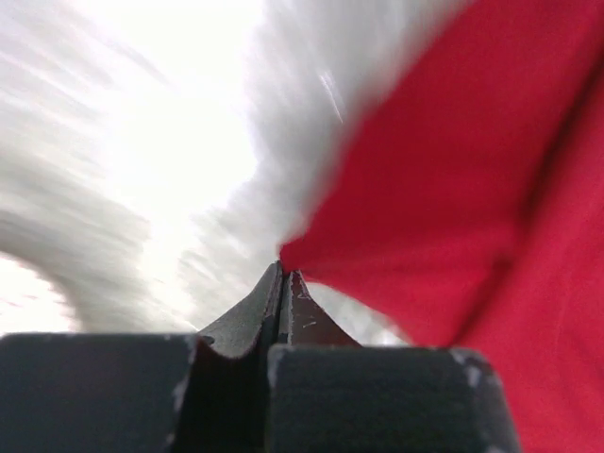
The z-distance from the camera to pixel x=202, y=150 is 200 mm.
The straight-line distance between pixel x=202, y=150 and pixel x=449, y=219 is 145 mm.
The distance from pixel x=261, y=157 to pixel x=156, y=225 is 78 mm.
The distance from the camera to pixel x=375, y=274 is 228 mm.
The distance from the camera to pixel x=486, y=239 is 218 mm.
Pixel x=261, y=157 appears at a camera distance of 203 mm.
Measured in 3D, the distance from pixel x=182, y=251 to pixel x=375, y=274 is 121 mm.
The z-distance from the camera to pixel x=449, y=219 is 214 mm.
